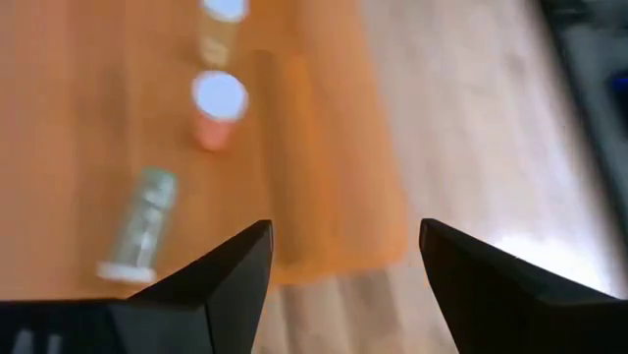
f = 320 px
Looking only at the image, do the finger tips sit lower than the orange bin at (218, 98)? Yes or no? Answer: Yes
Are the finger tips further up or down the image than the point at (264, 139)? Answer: Down
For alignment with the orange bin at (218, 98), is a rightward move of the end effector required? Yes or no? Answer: No
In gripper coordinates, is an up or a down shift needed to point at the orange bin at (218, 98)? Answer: Up
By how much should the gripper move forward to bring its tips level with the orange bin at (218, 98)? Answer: 2.3 in
